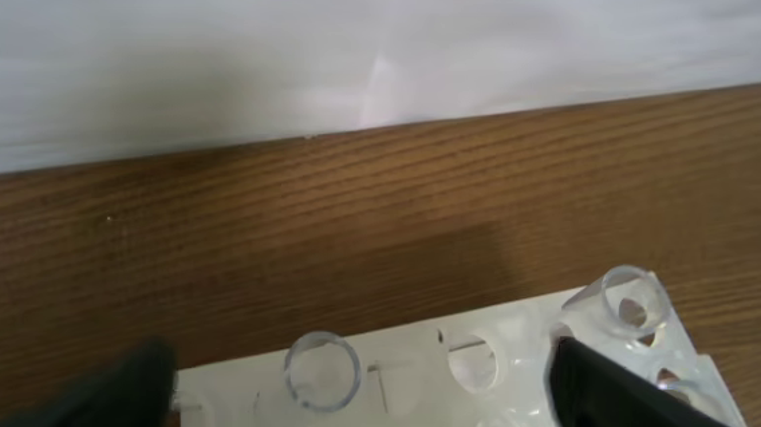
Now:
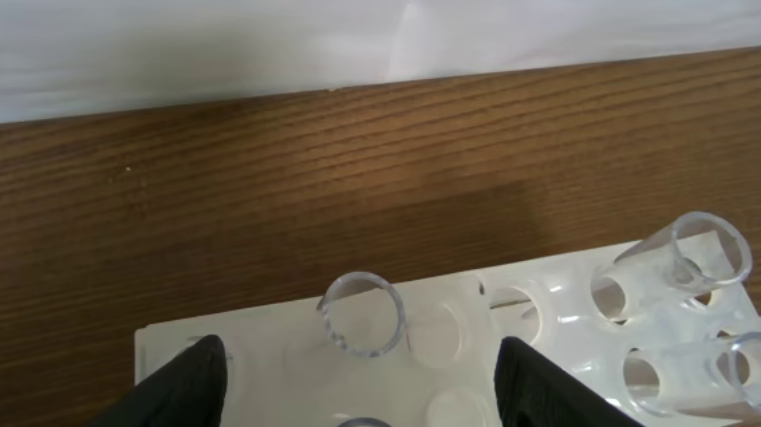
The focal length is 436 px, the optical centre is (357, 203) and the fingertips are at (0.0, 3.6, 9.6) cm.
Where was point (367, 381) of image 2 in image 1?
out of view
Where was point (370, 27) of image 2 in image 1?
[343, 80]
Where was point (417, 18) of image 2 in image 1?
[386, 71]
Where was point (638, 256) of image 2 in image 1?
[583, 301]
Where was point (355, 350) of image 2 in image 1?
[316, 406]
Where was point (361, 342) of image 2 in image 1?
[328, 394]
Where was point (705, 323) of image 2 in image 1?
[647, 363]
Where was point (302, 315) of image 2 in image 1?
[272, 369]
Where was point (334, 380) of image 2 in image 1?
out of view
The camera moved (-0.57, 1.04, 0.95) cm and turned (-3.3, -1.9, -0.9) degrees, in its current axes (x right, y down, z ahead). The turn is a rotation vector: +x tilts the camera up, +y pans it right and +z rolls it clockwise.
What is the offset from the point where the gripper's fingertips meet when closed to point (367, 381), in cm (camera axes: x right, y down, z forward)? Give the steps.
In image 1: out of view, so can't triangulate
Estimated depth ≈ 11.0 cm
Right of the camera = (x − centre x) × depth ÷ focal length = (367 − 357) × 11.0 ÷ 436 = 0.3 cm
Down from the camera = (y − centre y) × depth ÷ focal length = (381 − 203) × 11.0 ÷ 436 = 4.5 cm
Offset = (right, down, depth) − fingertips = (0.3, 4.5, 11.0) − (0.0, 3.6, 9.6) = (0.3, 0.9, 1.4) cm
Between the fingers? maybe
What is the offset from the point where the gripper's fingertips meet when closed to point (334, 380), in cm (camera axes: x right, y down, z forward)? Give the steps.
In image 1: out of view, so can't triangulate
Estimated depth ≈ 10.9 cm
Right of the camera = (x − centre x) × depth ÷ focal length = (334 − 357) × 10.9 ÷ 436 = -0.6 cm
Down from the camera = (y − centre y) × depth ÷ focal length = (380 − 203) × 10.9 ÷ 436 = 4.4 cm
Offset = (right, down, depth) − fingertips = (-0.6, 4.4, 10.9) − (0.0, 3.6, 9.6) = (-0.6, 0.8, 1.3) cm
Between the fingers? maybe
